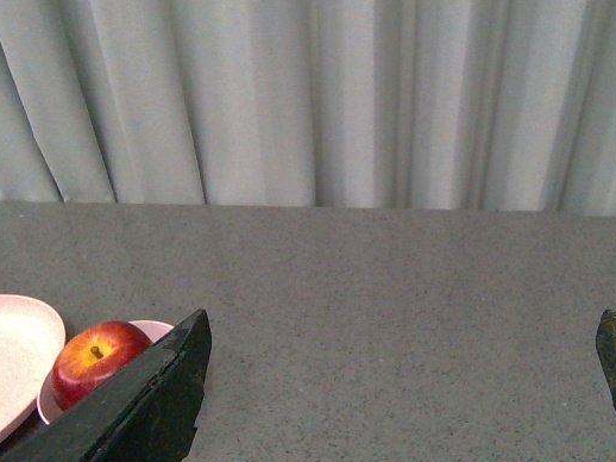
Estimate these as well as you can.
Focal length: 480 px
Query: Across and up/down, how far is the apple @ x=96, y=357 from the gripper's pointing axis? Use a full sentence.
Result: The gripper should go 20.3 cm to the left and 20.1 cm down.
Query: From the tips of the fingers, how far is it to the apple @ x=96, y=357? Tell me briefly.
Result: 33.6 cm from the fingertips.
